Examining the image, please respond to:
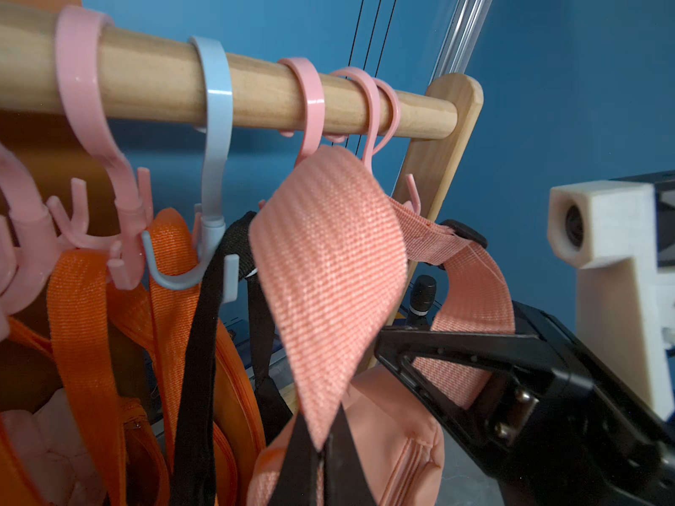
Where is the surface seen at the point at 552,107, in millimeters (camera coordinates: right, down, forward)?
(371, -237, 509)

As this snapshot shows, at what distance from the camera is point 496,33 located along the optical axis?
537 mm

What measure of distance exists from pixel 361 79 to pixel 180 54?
0.09 metres

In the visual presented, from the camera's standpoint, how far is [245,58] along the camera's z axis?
114 mm

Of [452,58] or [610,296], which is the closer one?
[610,296]

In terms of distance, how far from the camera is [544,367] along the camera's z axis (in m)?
0.13

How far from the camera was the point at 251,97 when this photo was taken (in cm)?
11.6

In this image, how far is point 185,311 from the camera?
15.9cm

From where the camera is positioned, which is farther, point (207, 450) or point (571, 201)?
point (571, 201)

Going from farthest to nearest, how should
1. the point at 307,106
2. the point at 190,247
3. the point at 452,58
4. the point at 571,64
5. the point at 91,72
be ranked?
the point at 452,58
the point at 571,64
the point at 190,247
the point at 307,106
the point at 91,72

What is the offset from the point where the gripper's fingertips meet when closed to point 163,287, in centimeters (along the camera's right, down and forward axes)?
(-8.9, -3.1, 5.3)

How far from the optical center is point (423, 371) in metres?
0.17

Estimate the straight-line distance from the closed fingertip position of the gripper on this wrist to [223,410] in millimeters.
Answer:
318

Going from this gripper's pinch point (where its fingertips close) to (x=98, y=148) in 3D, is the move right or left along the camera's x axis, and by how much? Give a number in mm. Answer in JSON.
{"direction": "left", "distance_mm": 78}

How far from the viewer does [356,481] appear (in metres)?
0.06

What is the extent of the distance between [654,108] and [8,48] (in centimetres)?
67.5

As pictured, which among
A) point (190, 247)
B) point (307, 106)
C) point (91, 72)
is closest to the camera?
point (91, 72)

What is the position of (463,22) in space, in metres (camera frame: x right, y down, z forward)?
(0.236, -0.406, 0.540)

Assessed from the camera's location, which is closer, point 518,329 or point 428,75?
point 518,329

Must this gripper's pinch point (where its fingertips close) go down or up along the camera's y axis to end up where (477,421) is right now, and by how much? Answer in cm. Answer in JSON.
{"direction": "down", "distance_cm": 3.8}

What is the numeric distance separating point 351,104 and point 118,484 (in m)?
0.23

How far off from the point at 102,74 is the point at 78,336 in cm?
11.1

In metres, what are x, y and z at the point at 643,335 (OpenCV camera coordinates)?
(0.122, 0.031, 0.121)

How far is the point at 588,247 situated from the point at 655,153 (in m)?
0.50

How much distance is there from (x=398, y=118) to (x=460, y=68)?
0.53 metres

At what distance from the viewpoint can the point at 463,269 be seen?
18.4 centimetres

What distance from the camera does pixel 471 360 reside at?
5.93 inches
